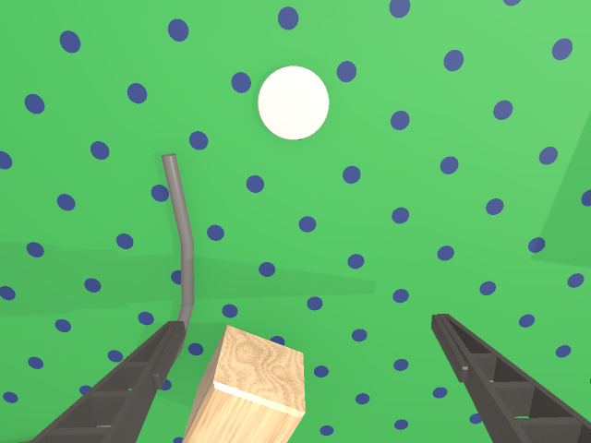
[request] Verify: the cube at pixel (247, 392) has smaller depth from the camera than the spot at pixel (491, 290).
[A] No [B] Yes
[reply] B
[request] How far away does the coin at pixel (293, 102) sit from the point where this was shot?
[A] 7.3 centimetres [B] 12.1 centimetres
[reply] B
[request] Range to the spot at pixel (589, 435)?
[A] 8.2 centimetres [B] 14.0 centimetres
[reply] A
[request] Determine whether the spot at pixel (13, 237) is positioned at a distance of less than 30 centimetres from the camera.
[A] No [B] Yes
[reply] B
